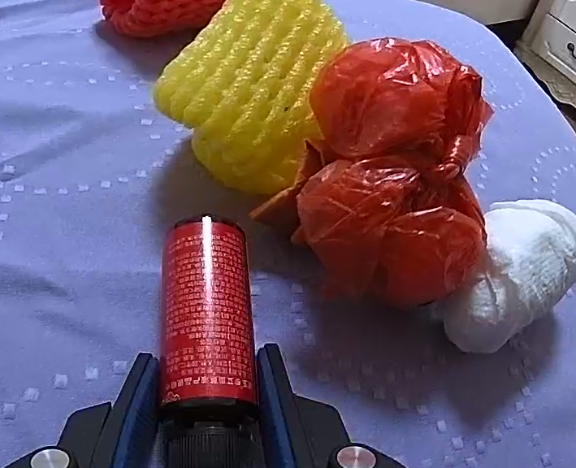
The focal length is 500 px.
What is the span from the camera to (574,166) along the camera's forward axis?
0.827 feet

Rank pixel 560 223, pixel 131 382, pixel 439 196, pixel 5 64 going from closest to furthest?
pixel 131 382 < pixel 439 196 < pixel 560 223 < pixel 5 64

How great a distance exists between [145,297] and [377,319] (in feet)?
0.231

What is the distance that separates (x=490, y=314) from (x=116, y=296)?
0.103m

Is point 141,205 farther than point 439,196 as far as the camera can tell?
Yes

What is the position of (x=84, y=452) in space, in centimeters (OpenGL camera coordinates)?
(-3.5, -3.9, -7.8)

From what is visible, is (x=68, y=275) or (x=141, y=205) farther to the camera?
(x=141, y=205)

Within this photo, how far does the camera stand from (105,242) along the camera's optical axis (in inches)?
5.69

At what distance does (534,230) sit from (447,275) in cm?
3.8

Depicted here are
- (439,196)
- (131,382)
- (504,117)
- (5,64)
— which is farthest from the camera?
(504,117)

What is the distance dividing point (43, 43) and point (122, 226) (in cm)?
12.8

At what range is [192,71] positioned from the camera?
139 millimetres

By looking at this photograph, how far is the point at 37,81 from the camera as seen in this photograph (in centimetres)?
18.9

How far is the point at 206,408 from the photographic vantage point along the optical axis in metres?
0.102

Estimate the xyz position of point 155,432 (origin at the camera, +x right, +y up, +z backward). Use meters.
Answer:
(-0.031, -0.048, -0.110)

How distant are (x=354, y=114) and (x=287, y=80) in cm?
3.0

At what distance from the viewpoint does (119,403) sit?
92 mm

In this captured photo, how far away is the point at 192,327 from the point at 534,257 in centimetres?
9.5

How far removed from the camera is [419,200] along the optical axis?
124 millimetres

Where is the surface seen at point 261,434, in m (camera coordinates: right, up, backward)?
(-0.005, -0.048, -0.113)

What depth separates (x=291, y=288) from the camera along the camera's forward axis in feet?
0.495

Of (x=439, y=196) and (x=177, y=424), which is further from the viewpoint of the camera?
(x=439, y=196)

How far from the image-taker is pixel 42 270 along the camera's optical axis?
0.132 meters
